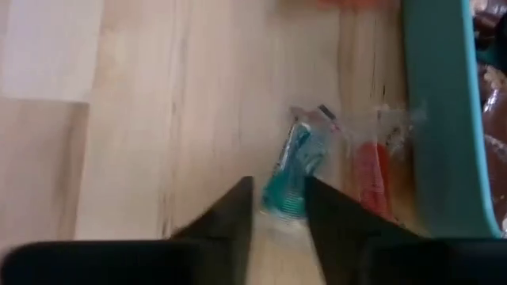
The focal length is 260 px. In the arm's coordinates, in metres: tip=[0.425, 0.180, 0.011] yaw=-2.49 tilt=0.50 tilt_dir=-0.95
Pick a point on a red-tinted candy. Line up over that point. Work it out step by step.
Red-tinted candy: pixel (368, 171)
Where the gripper would land: (280, 185)
Gap right in the picture ≈ 0.043 m
Gap up in the picture ≈ 0.006 m
Picture right, in the arm's axes = (cos(yaw), sin(yaw)) = (cos(-2.49), sin(-2.49)) = (-0.795, -0.606)
Picture up, in the arm's axes = (-sin(yaw), cos(yaw)) = (0.606, -0.795)
Move = gap right * picture right + gap up * picture up = 0.043 * (-0.795, -0.606) + 0.006 * (0.606, -0.795) = (-0.031, -0.031) m
Target = tip + move = (0.425, 0.180) + (-0.031, -0.031) = (0.394, 0.149) m
Length of the move = sqrt((-0.031)^2 + (-0.031)^2) = 0.044 m
Lined up before moving (within 0.02 m)? 0.044 >= 0.02, so no
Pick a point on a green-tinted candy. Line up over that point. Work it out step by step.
Green-tinted candy: pixel (292, 171)
Where the gripper would land: (280, 185)
Gap right in the picture ≈ 0.006 m
Gap up in the picture ≈ 0.007 m
Picture right, in the arm's axes = (cos(yaw), sin(yaw)) = (cos(-2.49), sin(-2.49)) = (-0.795, -0.606)
Picture up, in the arm's axes = (-sin(yaw), cos(yaw)) = (0.606, -0.795)
Move = gap right * picture right + gap up * picture up = 0.006 * (-0.795, -0.606) + 0.007 * (0.606, -0.795) = (-0.001, -0.009) m
Target = tip + move = (0.425, 0.180) + (-0.001, -0.009) = (0.424, 0.171) m
Length of the move = sqrt((-0.001)^2 + (-0.009)^2) = 0.009 m
Lined up before moving (within 0.02 m)? 0.009 < 0.02, so yes
